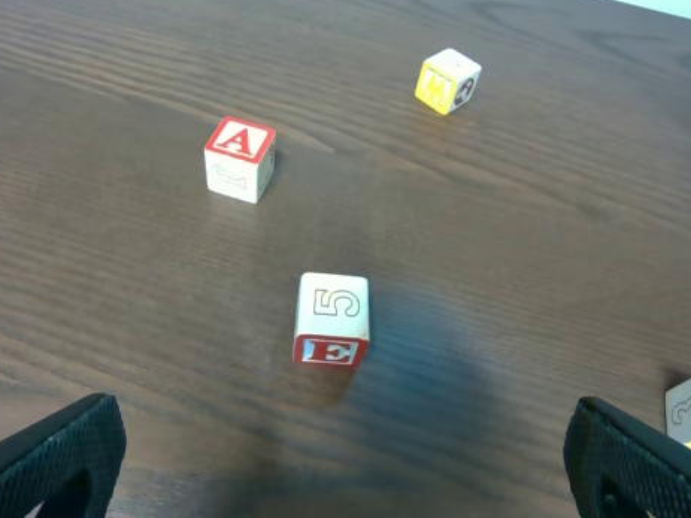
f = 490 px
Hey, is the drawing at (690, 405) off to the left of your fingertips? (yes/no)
No

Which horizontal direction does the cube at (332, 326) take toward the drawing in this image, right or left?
Right

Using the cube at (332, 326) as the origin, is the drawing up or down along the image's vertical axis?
Down

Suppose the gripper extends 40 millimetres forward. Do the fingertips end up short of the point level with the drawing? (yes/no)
Yes

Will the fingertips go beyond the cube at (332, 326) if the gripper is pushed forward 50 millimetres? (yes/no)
No

